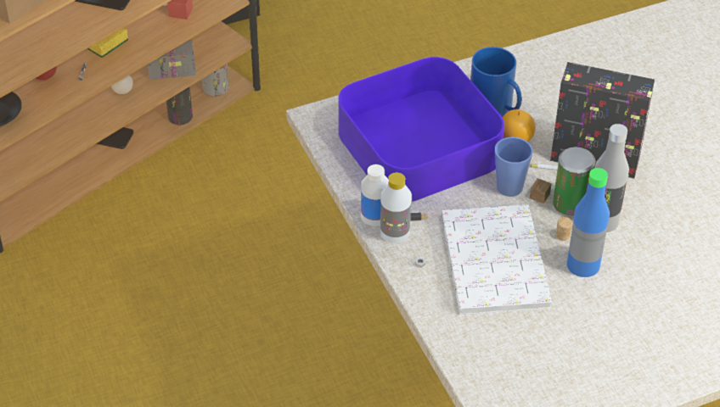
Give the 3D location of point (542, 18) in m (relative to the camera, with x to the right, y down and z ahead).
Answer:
(0.529, -0.537, 4.435)

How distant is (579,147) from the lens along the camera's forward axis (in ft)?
9.49

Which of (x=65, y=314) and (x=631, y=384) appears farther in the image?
(x=65, y=314)

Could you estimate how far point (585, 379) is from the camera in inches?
101.55

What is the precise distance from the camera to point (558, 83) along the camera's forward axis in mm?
3096

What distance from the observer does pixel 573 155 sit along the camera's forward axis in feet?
9.11

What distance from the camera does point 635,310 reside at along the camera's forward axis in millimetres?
2684

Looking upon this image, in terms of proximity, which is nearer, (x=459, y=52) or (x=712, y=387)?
(x=712, y=387)

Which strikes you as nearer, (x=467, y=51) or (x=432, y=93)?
(x=432, y=93)

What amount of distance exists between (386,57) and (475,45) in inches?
10.20

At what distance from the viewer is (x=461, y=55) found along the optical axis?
170.01 inches

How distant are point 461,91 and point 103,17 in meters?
1.09

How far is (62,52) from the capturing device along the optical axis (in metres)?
3.61

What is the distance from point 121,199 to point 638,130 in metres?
1.57

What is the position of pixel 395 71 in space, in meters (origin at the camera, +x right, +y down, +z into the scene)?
(0.069, -0.258, 2.993)

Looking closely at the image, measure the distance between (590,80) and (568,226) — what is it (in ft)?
0.90

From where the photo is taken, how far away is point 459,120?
9.887ft
